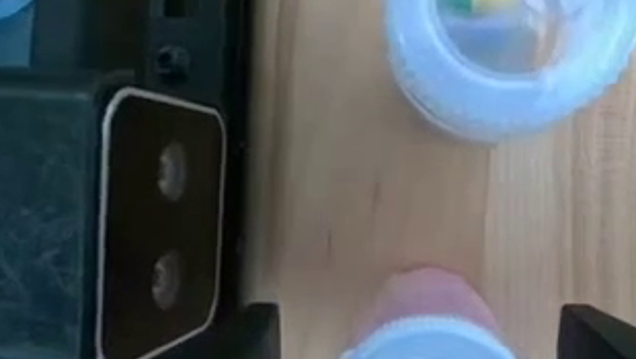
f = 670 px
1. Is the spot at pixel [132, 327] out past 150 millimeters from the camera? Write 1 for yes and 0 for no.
0
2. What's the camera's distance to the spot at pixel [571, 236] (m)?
0.134 meters, roughly.
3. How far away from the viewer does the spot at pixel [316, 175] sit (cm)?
The camera is 14.2 centimeters from the spot at pixel [316, 175].
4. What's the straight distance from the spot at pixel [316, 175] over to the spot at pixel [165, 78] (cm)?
About 3.6 centimeters, straight-line.
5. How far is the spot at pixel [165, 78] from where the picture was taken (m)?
That's 0.135 meters.
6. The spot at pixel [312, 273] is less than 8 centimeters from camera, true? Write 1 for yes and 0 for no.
0
